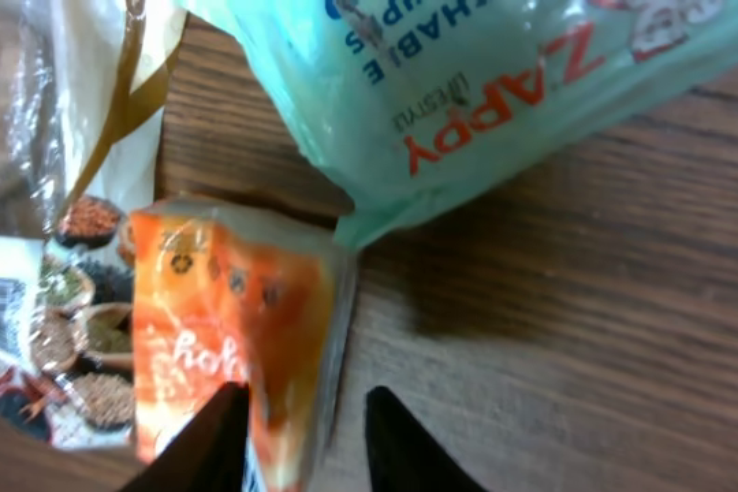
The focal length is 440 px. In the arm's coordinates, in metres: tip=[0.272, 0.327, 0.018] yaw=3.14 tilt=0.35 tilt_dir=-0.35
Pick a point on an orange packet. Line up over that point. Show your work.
Orange packet: at (224, 328)
Where the gripper would land: (314, 396)
Gap right in the picture ≈ -0.022 m
Gap up in the picture ≈ 0.013 m
Picture right, in the arm's axes = (cos(yaw), sin(yaw)) = (cos(3.14), sin(3.14)) = (-1.000, 0.002)
Picture up, in the arm's axes = (-sin(yaw), cos(yaw)) = (-0.002, -1.000)
Move = gap right · picture right + gap up · picture up = -0.022 · (-1.000, 0.002) + 0.013 · (-0.002, -1.000) = (0.022, -0.013) m
Target = tip + move = (0.272, 0.327) + (0.022, -0.013) = (0.294, 0.314) m
Length of the move = √(0.022² + (-0.013)²) = 0.026 m
Lined up to begin with (within 0.02 m)? 0.026 ≥ 0.02, so no
